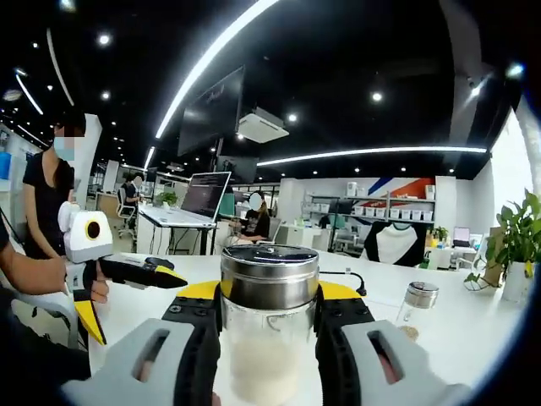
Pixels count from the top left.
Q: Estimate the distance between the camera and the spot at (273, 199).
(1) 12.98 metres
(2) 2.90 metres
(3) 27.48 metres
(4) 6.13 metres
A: (4)
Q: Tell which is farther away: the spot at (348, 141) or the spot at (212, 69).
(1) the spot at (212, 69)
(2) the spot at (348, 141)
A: (2)
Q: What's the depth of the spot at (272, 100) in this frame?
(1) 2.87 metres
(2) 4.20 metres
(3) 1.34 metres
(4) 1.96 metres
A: (1)
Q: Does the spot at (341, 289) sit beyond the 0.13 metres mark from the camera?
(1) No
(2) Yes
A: (1)
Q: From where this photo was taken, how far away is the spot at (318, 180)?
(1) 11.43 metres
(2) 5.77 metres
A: (2)
